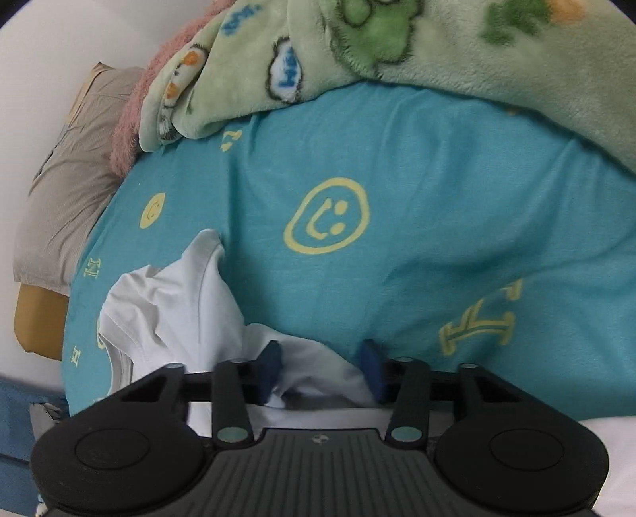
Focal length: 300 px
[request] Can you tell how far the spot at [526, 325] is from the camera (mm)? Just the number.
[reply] 125
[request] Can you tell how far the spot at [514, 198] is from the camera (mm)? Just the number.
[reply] 147
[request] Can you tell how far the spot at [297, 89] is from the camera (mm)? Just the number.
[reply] 274
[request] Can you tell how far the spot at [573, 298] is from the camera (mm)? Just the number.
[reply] 115
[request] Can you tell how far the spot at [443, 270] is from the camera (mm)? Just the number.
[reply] 159
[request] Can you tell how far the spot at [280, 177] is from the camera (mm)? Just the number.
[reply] 275
